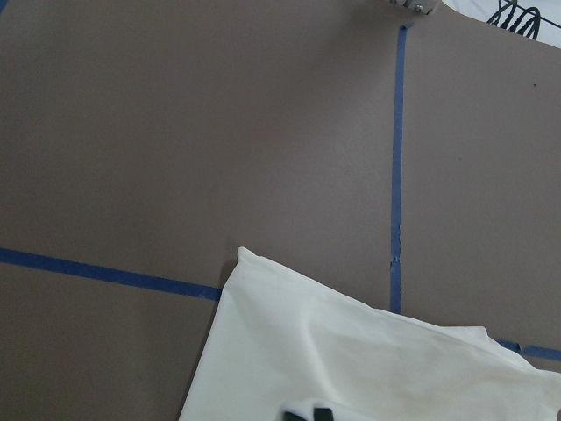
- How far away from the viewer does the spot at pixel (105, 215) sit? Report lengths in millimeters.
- about 326 mm
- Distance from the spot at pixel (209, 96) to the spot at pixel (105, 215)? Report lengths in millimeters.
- about 148 mm
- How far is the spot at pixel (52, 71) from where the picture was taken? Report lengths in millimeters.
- about 358 mm
